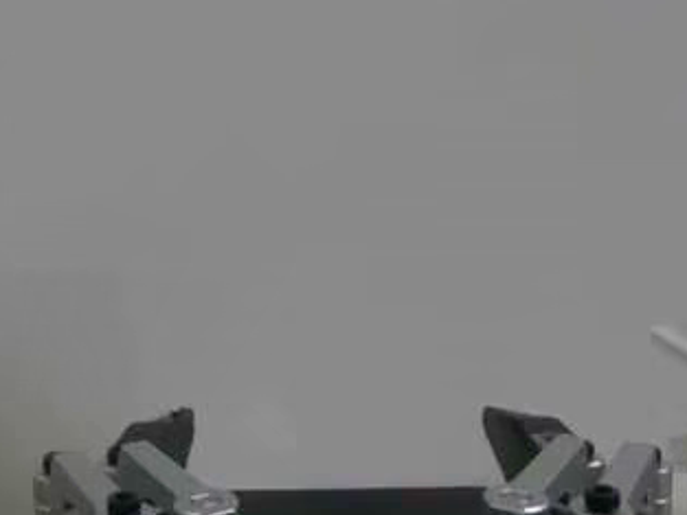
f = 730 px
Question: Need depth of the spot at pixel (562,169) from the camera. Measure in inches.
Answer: 24.1in

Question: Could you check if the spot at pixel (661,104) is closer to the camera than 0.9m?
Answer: yes

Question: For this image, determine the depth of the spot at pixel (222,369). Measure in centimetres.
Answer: 62.6cm

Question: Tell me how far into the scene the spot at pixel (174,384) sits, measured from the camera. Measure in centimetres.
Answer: 62.7cm

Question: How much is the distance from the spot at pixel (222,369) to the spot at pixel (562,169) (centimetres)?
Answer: 33.4cm

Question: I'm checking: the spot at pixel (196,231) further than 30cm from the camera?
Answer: yes

